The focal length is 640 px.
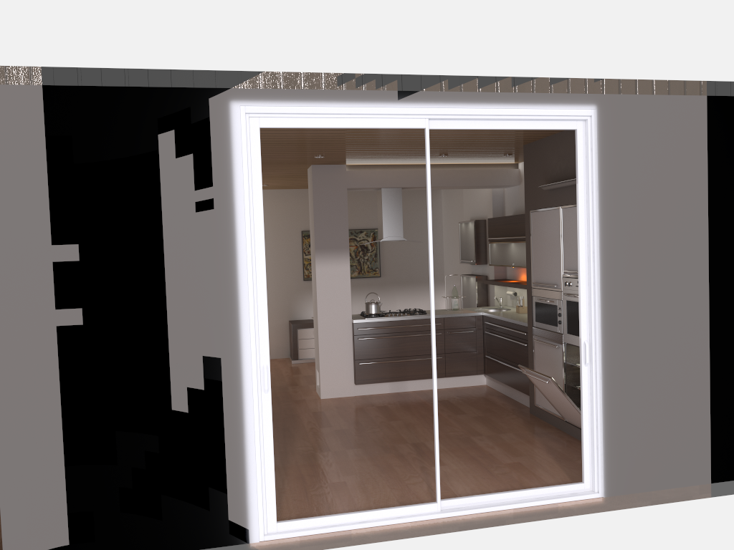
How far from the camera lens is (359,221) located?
10.4 metres

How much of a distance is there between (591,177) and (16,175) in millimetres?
3486

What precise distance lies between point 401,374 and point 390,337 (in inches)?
18.7

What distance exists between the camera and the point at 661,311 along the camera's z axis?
4.33 meters

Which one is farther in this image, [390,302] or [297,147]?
[390,302]

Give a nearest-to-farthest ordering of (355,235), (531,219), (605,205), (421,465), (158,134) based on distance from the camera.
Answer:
(158,134), (605,205), (421,465), (531,219), (355,235)

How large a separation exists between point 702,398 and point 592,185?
66.8 inches

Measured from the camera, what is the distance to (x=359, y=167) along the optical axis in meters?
7.39

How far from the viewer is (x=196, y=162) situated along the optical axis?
366cm

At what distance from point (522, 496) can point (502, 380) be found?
9.82 feet

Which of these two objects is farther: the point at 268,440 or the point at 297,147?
the point at 297,147

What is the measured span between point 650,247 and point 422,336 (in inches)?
141

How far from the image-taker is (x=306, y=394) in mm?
7638

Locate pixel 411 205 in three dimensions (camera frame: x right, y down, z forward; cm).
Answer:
(73, -115, 1055)

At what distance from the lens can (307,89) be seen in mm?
3780

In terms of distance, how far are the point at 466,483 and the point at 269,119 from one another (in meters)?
2.91

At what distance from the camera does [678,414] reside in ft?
14.4

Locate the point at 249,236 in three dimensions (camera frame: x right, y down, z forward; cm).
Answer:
(-69, -23, 375)

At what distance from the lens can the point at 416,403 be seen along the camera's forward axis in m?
7.01

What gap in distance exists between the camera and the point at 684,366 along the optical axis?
14.4 feet

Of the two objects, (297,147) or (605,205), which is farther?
(297,147)

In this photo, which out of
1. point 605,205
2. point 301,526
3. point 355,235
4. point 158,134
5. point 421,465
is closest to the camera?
point 158,134

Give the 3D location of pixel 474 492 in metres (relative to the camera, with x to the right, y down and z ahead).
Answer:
(0.75, 1.53, 4.47)
